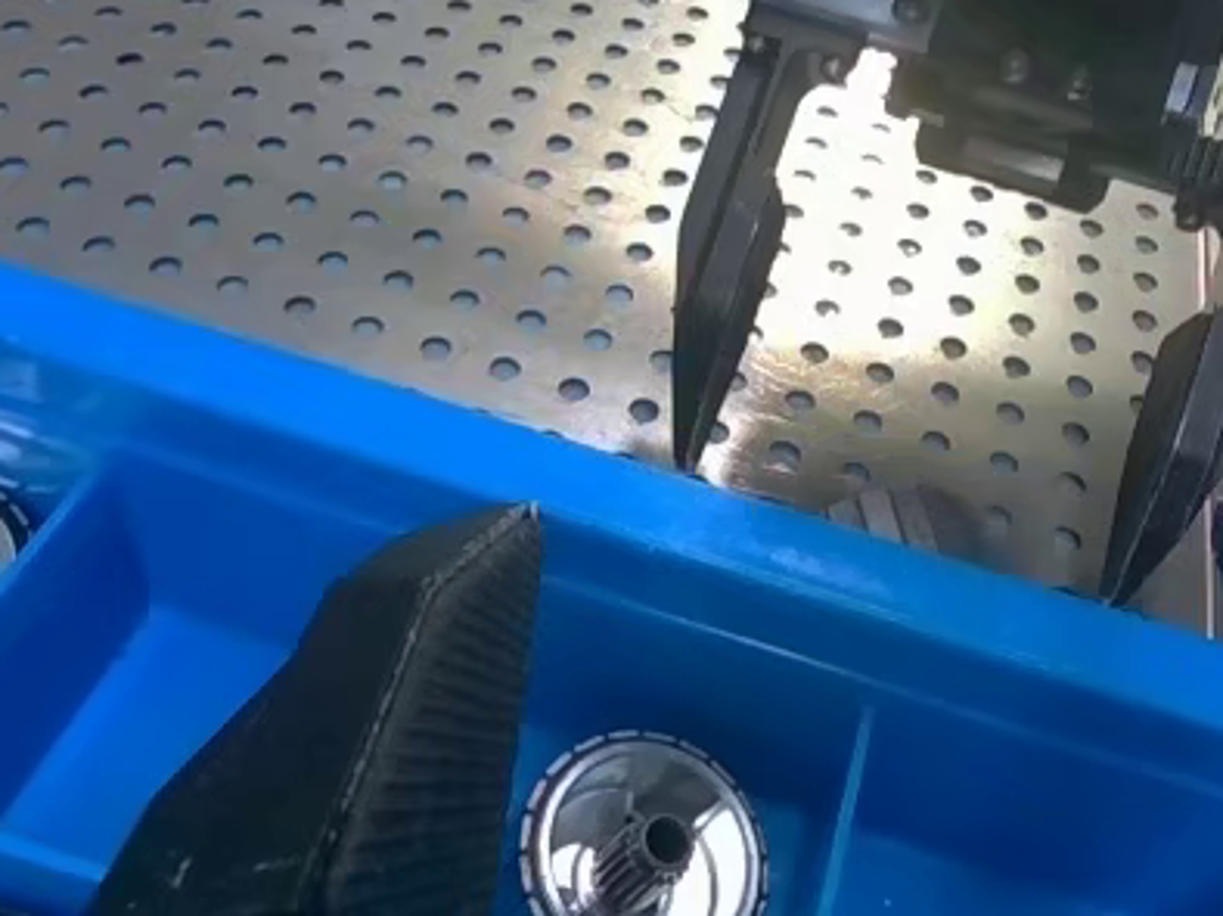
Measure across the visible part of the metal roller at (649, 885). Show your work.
True size: about 3.3 cm
Opposite edges: (518, 854), (763, 912)
Apparent size = sqrt((763 - 518)^2 + (912 - 854)^2) = 252 px
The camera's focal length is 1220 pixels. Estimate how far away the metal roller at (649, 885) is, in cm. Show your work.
Depth = focal length * true size / apparent size = 1220 * 3.3 / 252 = 16.0 cm
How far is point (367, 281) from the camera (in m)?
0.27
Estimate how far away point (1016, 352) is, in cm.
28.8
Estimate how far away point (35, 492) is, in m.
0.18
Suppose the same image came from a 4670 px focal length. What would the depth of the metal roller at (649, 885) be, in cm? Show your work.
Depth = focal length * true size / apparent size = 4670 * 3.3 / 252 = 61.2 cm
